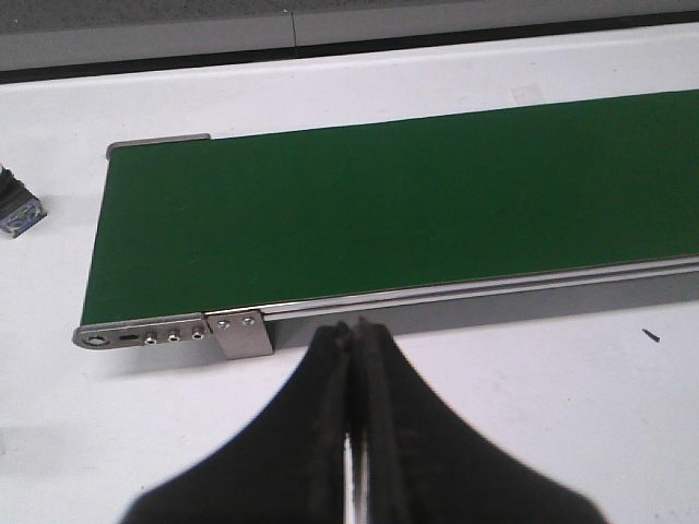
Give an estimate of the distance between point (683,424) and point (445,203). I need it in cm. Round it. 21 centimeters
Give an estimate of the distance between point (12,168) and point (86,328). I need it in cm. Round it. 25 centimeters
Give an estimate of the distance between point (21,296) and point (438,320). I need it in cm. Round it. 32 centimeters
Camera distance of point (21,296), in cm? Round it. 42 centimeters
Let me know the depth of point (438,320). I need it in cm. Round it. 40 centimeters
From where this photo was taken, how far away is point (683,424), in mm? 355 millimeters
